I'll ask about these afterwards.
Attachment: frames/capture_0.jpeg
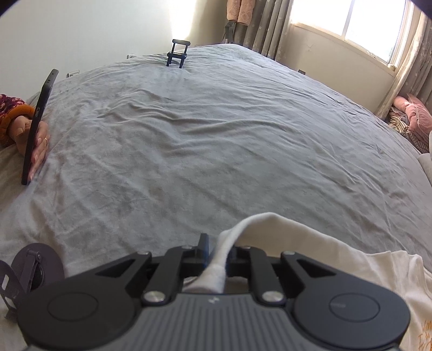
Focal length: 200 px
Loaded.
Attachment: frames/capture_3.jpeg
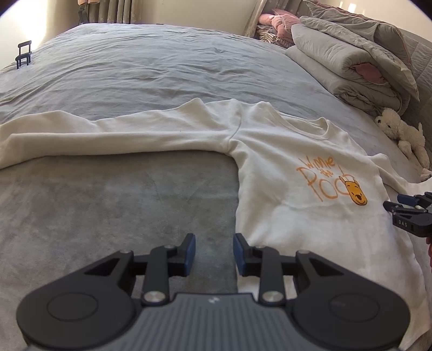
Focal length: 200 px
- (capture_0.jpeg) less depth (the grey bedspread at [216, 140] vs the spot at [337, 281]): spot at [337, 281]
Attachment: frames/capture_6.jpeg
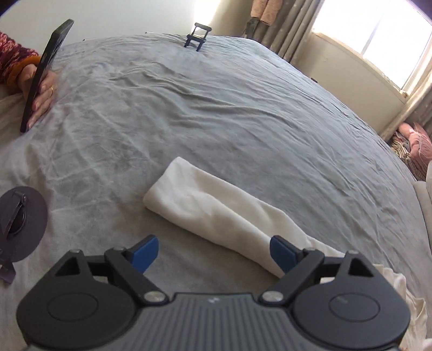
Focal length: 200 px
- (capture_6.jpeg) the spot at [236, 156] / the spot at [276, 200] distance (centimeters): 8.6
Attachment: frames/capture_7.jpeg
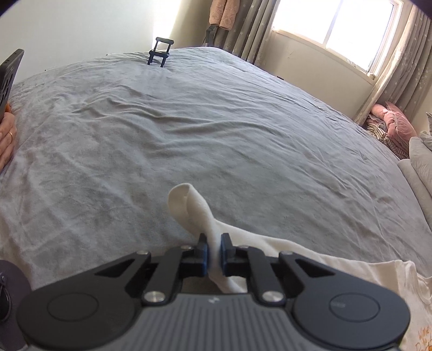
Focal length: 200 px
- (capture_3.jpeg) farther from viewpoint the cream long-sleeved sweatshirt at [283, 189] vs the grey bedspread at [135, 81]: grey bedspread
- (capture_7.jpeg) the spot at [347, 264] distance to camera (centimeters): 21.5
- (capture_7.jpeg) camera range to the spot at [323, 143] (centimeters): 50.9
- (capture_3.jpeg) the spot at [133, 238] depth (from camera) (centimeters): 16.4
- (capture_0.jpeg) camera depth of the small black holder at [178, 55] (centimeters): 65.0
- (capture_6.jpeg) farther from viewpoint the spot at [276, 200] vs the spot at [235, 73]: spot at [235, 73]
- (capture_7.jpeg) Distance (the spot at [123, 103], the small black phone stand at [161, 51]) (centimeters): 45.7
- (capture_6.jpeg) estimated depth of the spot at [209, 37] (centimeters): 87.3
